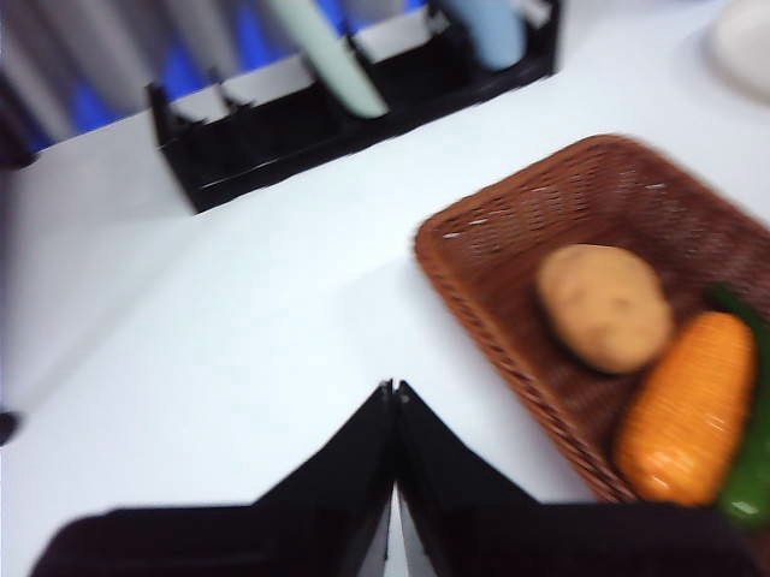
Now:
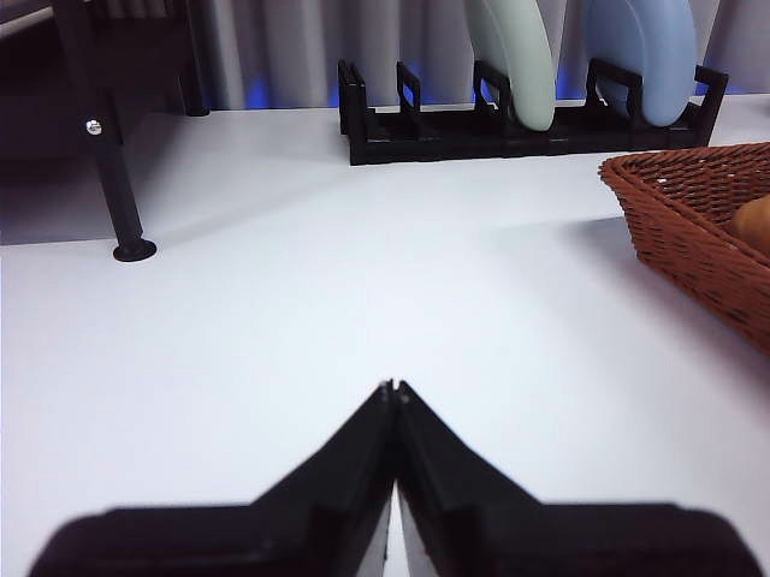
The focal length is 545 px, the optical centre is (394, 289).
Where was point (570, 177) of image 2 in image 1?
[414, 170]
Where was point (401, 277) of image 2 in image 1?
[252, 384]
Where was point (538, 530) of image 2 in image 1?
on the gripper
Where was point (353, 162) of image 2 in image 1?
[196, 207]
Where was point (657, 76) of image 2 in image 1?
[480, 32]
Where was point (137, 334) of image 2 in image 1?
[29, 533]
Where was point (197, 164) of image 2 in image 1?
[39, 254]
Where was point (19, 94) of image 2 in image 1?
out of view
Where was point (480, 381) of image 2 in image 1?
hidden
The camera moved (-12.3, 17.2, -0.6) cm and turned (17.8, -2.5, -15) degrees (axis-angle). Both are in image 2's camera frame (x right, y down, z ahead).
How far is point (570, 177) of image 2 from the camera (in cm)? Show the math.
Same point in image 1: (414, 170)
Lens distortion: small
Without the rotation = (414, 170) rotated by (-17.8, 2.5, 15) degrees = (445, 352)
Shift in y = 352 - 177 = 175 px
Pixels from centre = 352 - 289 = 63 px
Depth = (focal length · move down - pixels from centre · move ahead) / shift = (545 · 17.2 - 63 · (-0.6)) / 175 = (9374 - (-37.8)) / 175 = 9411.8 / 175 = 53.8 cm
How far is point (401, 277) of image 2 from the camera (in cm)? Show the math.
Same point in image 1: (252, 384)
Lens distortion: small
Without the rotation = (252, 384) rotated by (-17.8, 2.5, 15) degrees = (220, 528)
Shift in y = 528 - 277 = 251 px
Pixels from centre = 528 - 289 = 239 px
Depth = (focal length · move down - pixels from centre · move ahead) / shift = (545 · 17.2 - 239 · (-0.6)) / 251 = (9374 - (-143.4)) / 251 = 9517.4 / 251 = 37.9 cm
